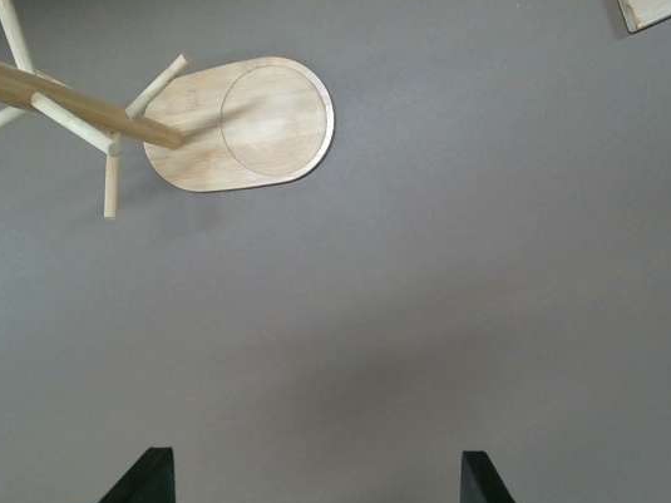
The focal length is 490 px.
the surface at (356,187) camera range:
55.7 centimetres
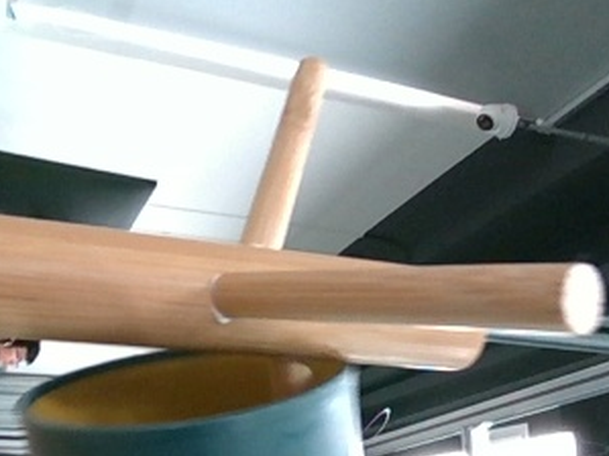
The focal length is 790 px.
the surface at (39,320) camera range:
14.8 centimetres
